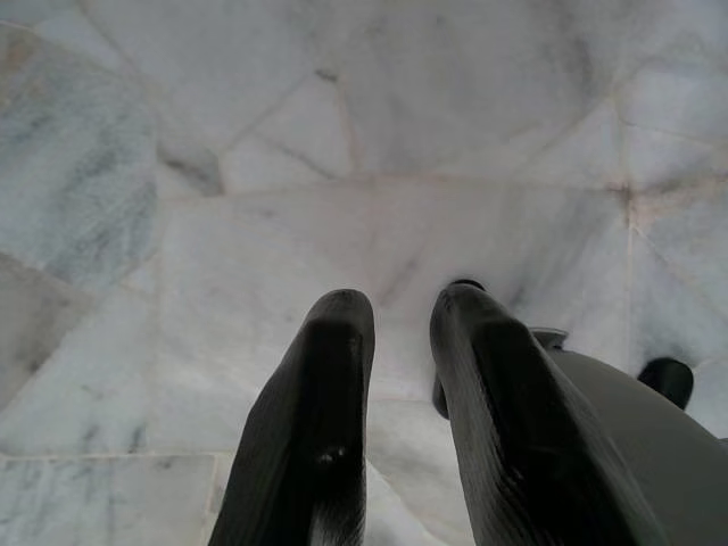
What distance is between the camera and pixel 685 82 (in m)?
0.684

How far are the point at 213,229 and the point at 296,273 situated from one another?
14.8 cm

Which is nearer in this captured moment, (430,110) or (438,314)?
(438,314)

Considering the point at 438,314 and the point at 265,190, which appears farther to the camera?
the point at 265,190

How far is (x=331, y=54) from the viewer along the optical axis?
0.708m

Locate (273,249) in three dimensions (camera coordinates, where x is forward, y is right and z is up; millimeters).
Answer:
(710, -145, 33)

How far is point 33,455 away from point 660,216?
3.403 feet

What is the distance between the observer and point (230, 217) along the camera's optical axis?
2.345 ft

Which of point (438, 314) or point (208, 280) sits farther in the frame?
point (208, 280)

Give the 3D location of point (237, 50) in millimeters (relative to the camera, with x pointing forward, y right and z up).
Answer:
(717, -204, 344)

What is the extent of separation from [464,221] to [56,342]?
0.668m

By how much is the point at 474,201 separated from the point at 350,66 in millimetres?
281

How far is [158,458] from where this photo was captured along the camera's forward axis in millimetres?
721

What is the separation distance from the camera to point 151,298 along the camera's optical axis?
0.721 m

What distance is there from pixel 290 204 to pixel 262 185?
0.174ft

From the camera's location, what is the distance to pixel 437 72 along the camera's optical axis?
2.289 ft

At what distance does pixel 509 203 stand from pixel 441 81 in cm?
21.0

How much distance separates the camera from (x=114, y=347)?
2.376ft

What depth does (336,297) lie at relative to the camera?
80 mm

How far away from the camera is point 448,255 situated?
69.1 cm

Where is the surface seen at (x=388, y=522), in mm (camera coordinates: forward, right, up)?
(695, 31, -381)
